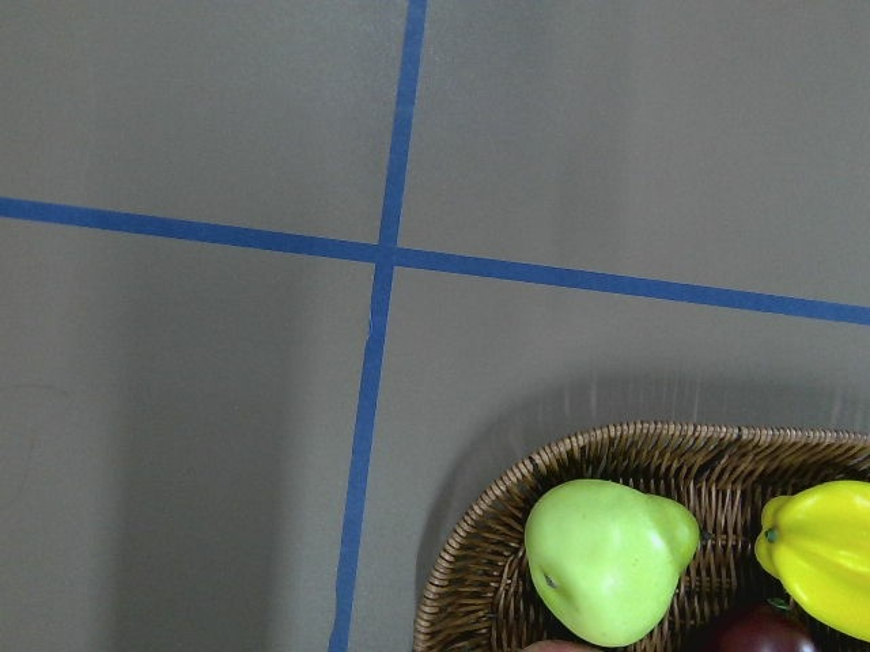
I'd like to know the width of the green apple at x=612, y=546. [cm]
7.1
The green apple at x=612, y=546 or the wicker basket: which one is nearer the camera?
green apple
